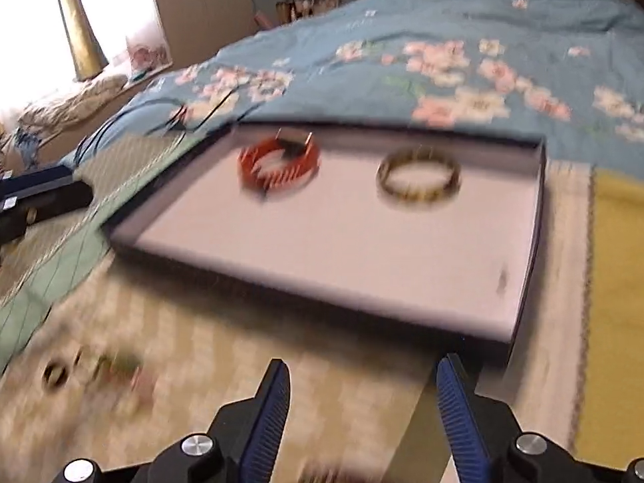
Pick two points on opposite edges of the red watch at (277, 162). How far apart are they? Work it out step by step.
Physical size ≈ 6.7 cm
Opposite edges: (241, 181), (315, 143)
Size in the image = √((315 - 241)² + (181 - 143)²) = 83 px
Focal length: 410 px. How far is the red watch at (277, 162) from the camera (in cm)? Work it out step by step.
Distance from the camera = focal length × physical size / size in the image = 410 × 6.7 / 83 = 33.1 cm
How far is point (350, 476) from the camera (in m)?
0.155
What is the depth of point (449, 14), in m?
1.012
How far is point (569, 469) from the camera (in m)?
0.065
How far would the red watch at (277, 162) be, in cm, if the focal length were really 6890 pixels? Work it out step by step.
Distance from the camera = focal length × physical size / size in the image = 6890 × 6.7 / 83 = 556.2 cm
